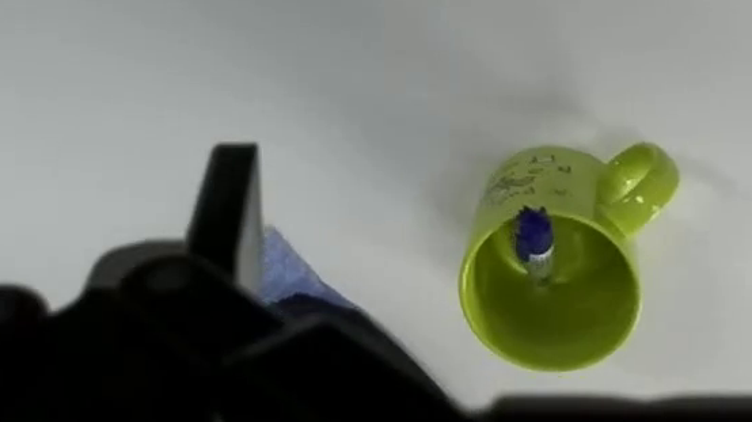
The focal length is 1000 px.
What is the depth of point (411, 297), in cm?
60.3
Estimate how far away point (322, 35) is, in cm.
57.5
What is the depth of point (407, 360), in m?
0.603
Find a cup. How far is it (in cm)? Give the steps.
Location: (554, 320)
Endpoints: (525, 367), (590, 155)
Span in the image = √((590 − 525)² + (367 − 155)²) = 222 px
Actual span ≈ 11.8 cm
Depth = focal length × actual span / span in the image = 1000 × 11.8 / 222 = 53.2 cm
